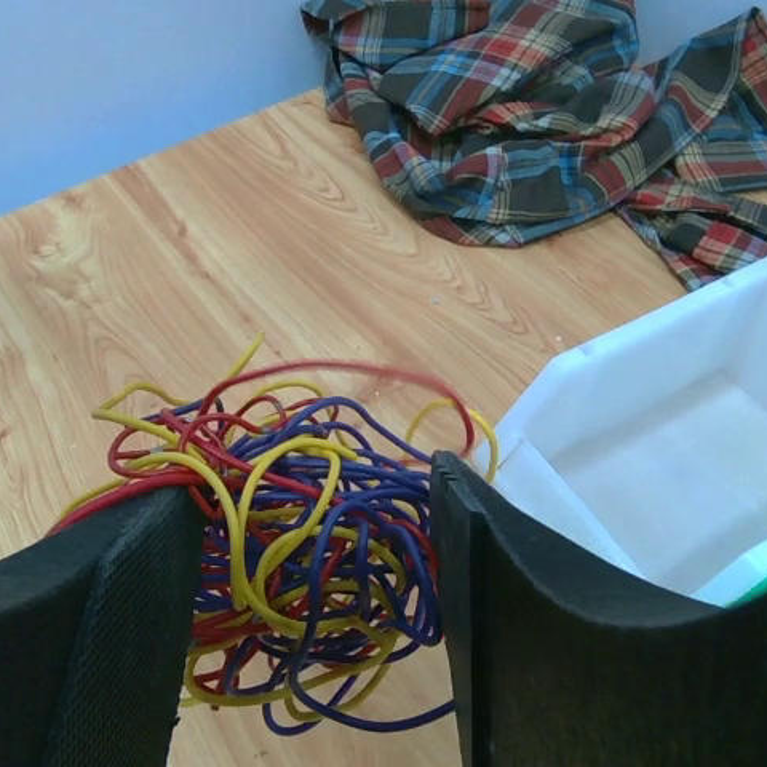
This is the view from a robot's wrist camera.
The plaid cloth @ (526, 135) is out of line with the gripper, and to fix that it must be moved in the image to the left.
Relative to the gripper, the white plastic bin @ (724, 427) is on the right.
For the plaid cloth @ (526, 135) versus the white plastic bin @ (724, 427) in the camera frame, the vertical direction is up.
